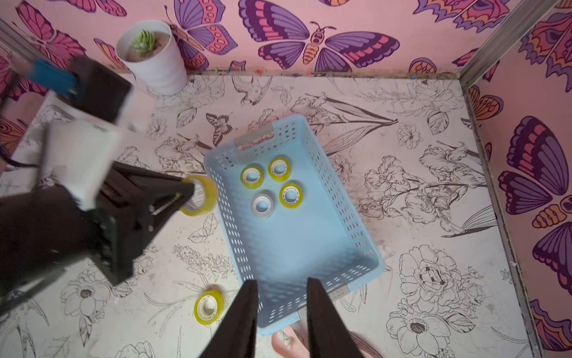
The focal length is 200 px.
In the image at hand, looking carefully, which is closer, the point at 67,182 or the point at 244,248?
the point at 67,182

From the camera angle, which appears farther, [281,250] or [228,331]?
[281,250]

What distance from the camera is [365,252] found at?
35.1cm

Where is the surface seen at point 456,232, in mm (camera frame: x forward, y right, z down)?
(398, 326, 95)

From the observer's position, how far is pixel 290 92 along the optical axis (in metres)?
0.523

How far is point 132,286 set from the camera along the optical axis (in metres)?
0.389

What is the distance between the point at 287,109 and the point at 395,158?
27.2cm

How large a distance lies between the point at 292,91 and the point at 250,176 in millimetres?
237

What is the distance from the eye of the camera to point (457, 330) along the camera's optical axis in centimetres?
34.9

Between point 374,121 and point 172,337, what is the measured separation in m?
0.579

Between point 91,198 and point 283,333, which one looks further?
point 283,333

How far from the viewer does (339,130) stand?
1.578 feet

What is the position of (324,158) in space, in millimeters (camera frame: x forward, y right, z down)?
(368, 69, -34)

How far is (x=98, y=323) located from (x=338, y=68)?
2.444ft

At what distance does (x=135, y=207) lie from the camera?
150mm

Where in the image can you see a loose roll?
(198,309)

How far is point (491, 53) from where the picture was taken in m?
0.469

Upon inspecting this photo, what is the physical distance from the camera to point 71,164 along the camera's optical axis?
12.8cm
